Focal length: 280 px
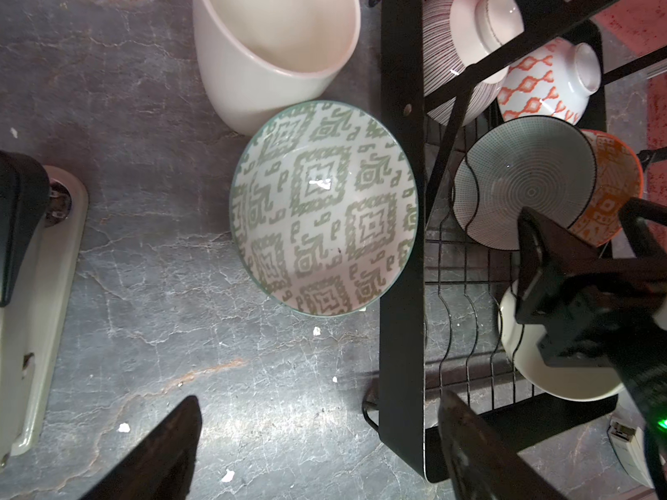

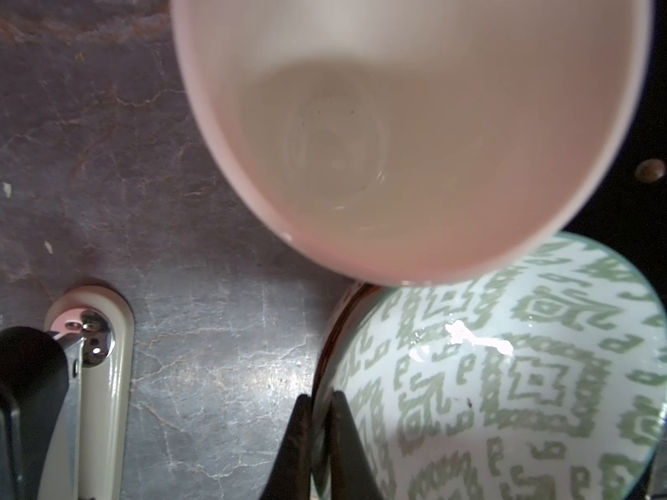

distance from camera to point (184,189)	13.6 cm
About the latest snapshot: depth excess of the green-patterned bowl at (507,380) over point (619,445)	2.8 cm
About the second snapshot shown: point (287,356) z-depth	15.7 cm
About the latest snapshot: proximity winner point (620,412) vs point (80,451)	point (620,412)
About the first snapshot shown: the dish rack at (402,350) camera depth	21.1 cm
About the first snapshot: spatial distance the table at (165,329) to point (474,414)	19.0 cm
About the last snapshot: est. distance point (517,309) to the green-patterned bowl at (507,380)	3.4 cm
